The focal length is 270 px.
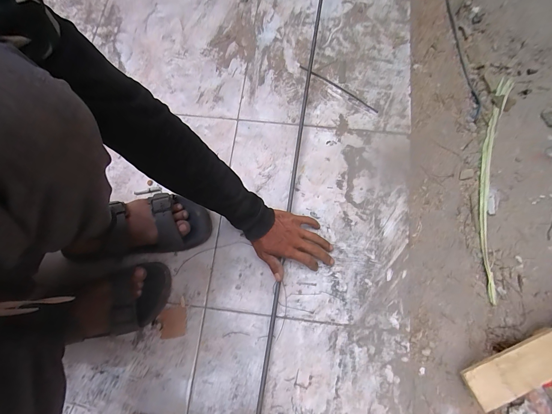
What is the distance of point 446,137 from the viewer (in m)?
0.603

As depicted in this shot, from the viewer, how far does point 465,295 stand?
50.9 centimetres

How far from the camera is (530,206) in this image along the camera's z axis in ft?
1.935

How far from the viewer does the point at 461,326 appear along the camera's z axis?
48.1cm

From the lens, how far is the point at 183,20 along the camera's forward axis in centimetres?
66.3

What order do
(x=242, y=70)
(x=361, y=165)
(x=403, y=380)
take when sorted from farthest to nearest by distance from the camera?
(x=242, y=70)
(x=361, y=165)
(x=403, y=380)

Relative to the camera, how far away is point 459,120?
626 mm

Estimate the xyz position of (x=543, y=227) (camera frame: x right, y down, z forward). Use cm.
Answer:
(57.1, 4.4, 57.5)

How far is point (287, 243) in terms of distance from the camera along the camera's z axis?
0.481 m

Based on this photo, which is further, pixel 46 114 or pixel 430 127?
pixel 430 127

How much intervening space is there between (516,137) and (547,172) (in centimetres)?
10.1

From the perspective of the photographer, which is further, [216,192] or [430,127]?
[430,127]

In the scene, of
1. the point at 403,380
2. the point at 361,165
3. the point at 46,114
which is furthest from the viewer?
the point at 361,165

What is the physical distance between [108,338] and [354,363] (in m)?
0.444

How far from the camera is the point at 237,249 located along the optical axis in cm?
53.0

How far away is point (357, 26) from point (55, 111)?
2.307 feet

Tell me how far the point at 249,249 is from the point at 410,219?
1.070 ft

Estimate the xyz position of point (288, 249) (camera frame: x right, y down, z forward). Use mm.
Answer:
(23, 76, 479)

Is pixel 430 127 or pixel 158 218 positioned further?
pixel 430 127

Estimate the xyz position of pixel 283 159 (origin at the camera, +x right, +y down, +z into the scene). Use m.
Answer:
(0.016, -0.102, 0.574)

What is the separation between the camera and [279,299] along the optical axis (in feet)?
1.642

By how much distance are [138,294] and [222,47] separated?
58.2 centimetres

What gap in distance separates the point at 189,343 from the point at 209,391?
8.7cm
